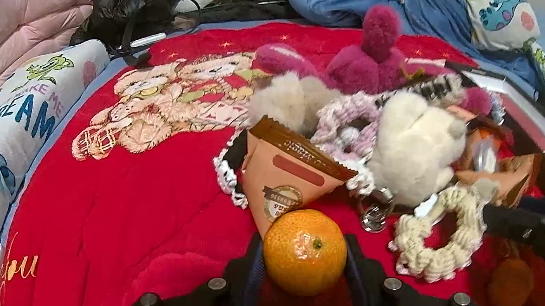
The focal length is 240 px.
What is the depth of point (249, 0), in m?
0.738
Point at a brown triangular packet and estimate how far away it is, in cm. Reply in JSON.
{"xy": [287, 175], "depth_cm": 10.1}
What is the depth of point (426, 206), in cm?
14.5
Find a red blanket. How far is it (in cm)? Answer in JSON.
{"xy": [109, 206], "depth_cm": 14.3}
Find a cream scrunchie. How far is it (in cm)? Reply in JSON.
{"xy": [438, 237], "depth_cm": 14.9}
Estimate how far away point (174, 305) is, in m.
0.066
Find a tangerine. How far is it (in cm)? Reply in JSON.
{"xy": [305, 260], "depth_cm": 9.1}
